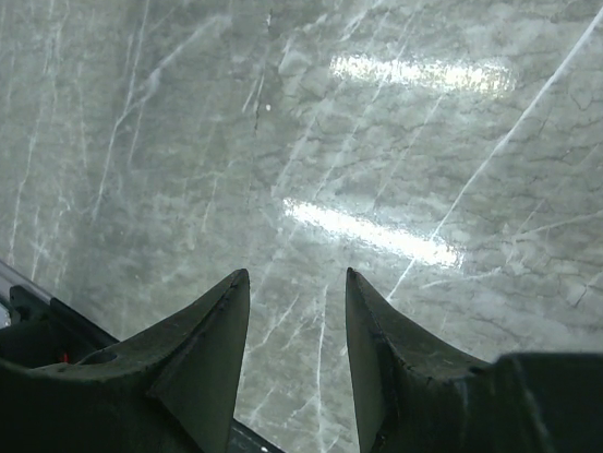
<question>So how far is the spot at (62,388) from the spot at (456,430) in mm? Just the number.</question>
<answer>41</answer>
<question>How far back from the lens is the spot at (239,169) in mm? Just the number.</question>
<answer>316</answer>
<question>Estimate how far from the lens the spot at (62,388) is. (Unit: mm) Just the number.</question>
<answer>44</answer>
